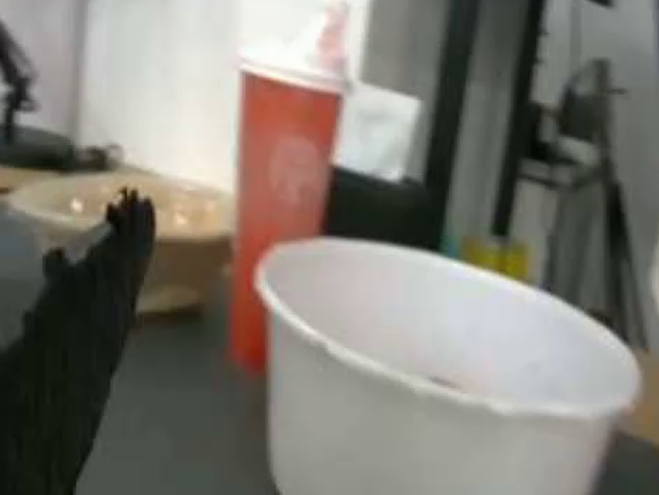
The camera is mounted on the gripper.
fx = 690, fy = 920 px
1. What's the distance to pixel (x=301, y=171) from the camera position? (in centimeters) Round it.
50 cm
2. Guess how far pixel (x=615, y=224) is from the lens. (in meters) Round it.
2.56 m
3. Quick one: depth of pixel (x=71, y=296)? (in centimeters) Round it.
10 cm
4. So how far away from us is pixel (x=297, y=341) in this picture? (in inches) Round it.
14 in
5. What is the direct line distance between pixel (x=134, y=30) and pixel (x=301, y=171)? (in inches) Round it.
29 in
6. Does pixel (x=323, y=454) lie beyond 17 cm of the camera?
yes
